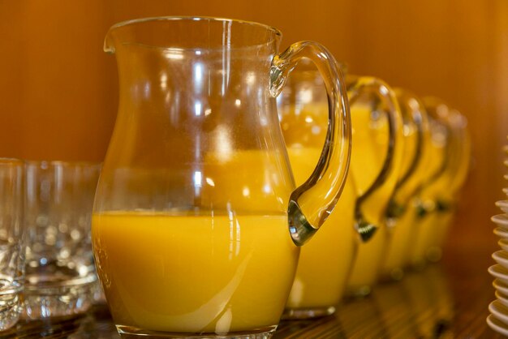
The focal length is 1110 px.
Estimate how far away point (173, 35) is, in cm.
70.0
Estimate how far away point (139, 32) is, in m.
0.708
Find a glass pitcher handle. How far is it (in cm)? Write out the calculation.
Location: (334, 145)
Endpoints: (315, 43), (318, 228)
Size in pixels = √((318 − 315)² + (228 − 43)²) = 185 px
Physical size ≈ 11.9 cm
Depth = focal length × physical size ÷ size in pixels = 1110 × 11.9 ÷ 185 = 71.4 cm
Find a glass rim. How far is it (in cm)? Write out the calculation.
Location: (186, 19)
Endpoints: (106, 32), (280, 31)
Size in pixels = √((280 − 106)² + (32 − 31)²) = 174 px
Physical size ≈ 11.4 cm
Depth = focal length × physical size ÷ size in pixels = 1110 × 11.4 ÷ 174 = 72.7 cm
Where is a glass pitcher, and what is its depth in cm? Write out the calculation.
Location: (340, 223)
Endpoints: (303, 60), (325, 313)
Size in pixels = √((325 − 303)² + (313 − 60)²) = 254 px
Physical size ≈ 18.9 cm
Depth = focal length × physical size ÷ size in pixels = 1110 × 18.9 ÷ 254 = 82.6 cm
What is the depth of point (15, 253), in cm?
74.4
